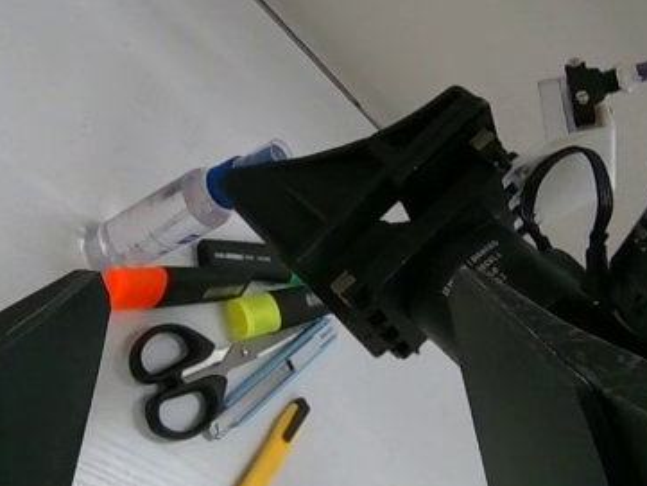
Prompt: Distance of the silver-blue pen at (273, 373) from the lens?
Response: 458mm

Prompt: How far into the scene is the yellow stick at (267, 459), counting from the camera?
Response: 424mm

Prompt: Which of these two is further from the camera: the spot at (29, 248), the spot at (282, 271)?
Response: The spot at (282, 271)

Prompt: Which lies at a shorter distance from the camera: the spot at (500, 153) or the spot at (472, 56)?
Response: The spot at (500, 153)

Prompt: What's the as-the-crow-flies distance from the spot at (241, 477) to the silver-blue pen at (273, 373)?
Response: 71mm

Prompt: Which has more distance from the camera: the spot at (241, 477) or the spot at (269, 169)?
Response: The spot at (241, 477)

